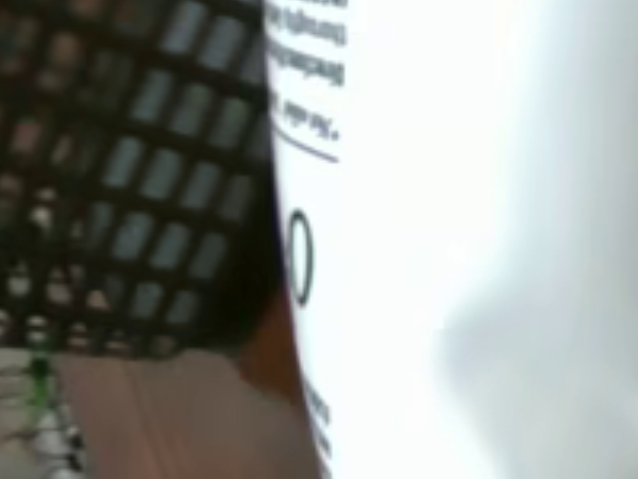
Question: Pixel (84, 180) vs pixel (636, 349), which is nearer the lens?
A: pixel (636, 349)
B: pixel (84, 180)
Answer: A: pixel (636, 349)

Question: Relative to the camera, is pixel (122, 273) farther off than pixel (553, 467)?
A: Yes
B: No
Answer: A: Yes

Question: Estimate the true distance between pixel (122, 273) and pixel (244, 423).
A: 17.0 cm
B: 5.2 cm
C: 11.5 cm
D: 7.7 cm
Answer: C: 11.5 cm

Question: From where this photo was taken, how far away is pixel (244, 423)?
A: 26.6 cm
B: 39.9 cm
C: 59.8 cm
Answer: C: 59.8 cm

